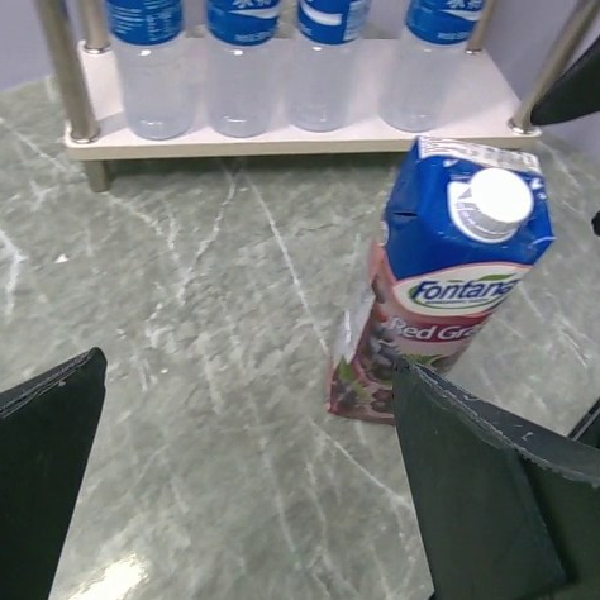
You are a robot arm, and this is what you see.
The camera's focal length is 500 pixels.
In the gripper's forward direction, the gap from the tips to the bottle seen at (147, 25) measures 13 in.
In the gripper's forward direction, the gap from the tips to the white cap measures 3 in.
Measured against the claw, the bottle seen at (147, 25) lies left.
